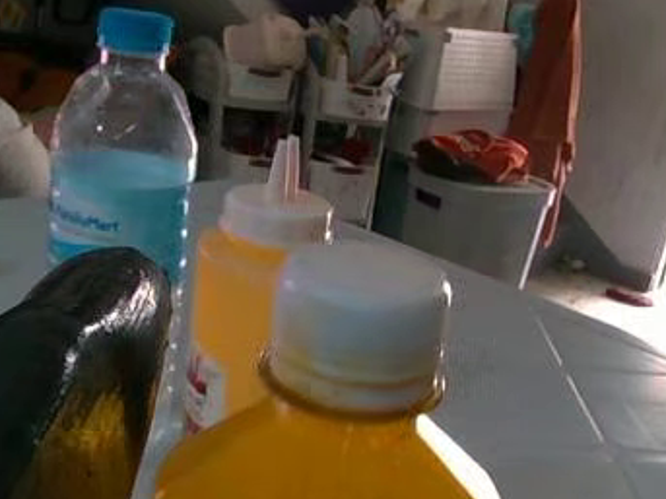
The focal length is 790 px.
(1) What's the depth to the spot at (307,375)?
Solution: About 0.123 metres.
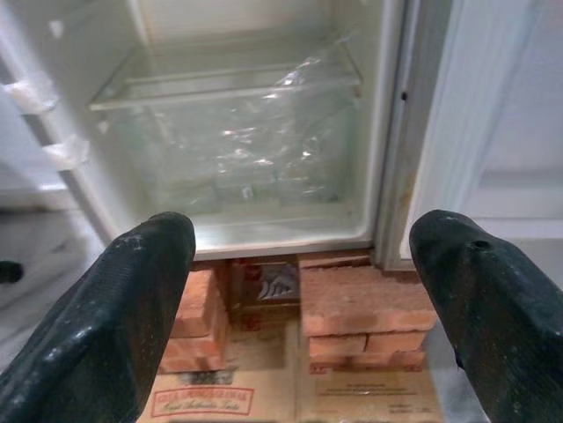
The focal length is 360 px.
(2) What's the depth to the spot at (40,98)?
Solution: About 0.403 metres.
